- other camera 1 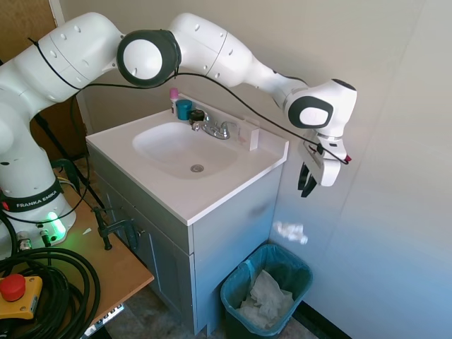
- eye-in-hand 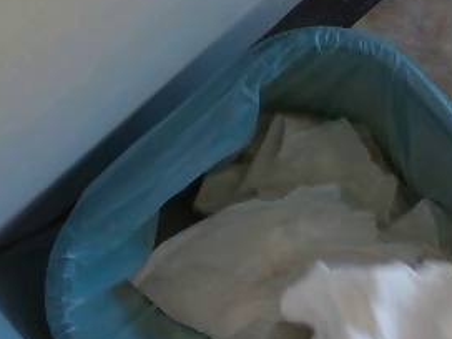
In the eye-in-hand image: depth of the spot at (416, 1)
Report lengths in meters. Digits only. 0.962
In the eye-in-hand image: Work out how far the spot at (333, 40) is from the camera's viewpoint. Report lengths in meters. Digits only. 0.564
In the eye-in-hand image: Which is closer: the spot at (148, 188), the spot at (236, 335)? spot at (148, 188)
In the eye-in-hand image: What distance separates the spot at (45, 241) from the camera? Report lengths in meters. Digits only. 0.700
